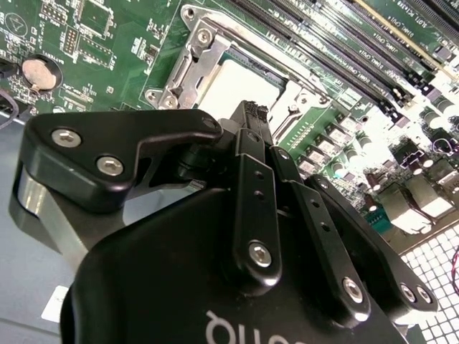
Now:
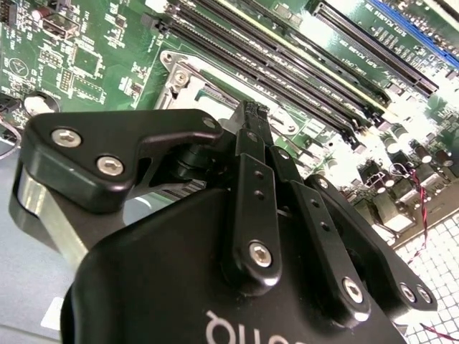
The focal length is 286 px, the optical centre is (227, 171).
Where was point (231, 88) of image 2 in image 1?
[259, 51]
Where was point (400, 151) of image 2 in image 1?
[441, 128]
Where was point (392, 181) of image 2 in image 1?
[431, 161]
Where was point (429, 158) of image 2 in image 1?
out of view
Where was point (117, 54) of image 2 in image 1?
[131, 8]
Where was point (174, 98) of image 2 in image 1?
[195, 62]
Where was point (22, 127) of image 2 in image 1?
[19, 98]
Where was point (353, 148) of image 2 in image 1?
[395, 121]
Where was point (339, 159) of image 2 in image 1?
[372, 137]
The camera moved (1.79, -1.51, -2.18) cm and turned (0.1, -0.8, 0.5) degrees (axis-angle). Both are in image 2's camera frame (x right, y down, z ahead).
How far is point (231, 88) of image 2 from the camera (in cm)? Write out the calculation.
Match in image 1: (259, 51)
Lens distortion: small
Without the rotation = (259, 51) rotated by (-0.1, 0.8, -0.5) degrees = (262, 51)
Disparity in y = 51 - 88 = -37 px
Pixels from centre = 51 - 171 = -120 px
Depth = (focal length * move down - pixels from centre * move ahead) / disparity = (286 * (-1.51) - (-120) * (-2.18)) / (-37) = (-431.86 - 261.6) / (-37) = -693.46 / (-37) = 18.7 cm
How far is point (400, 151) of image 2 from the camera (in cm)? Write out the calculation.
Match in image 1: (441, 128)
Lens distortion: small
Without the rotation = (441, 128) rotated by (-0.1, 0.8, -0.5) degrees = (447, 126)
Disparity in x = 447 - 400 = 47 px
Pixels from centre = 447 - 227 = 220 px
Depth = (focal length * move right - pixels from centre * move ahead) / disparity = (286 * 1.79 - 220 * (-2.18)) / 47 = (511.94 - (-479.6)) / 47 = 991.54 / 47 = 21.1 cm
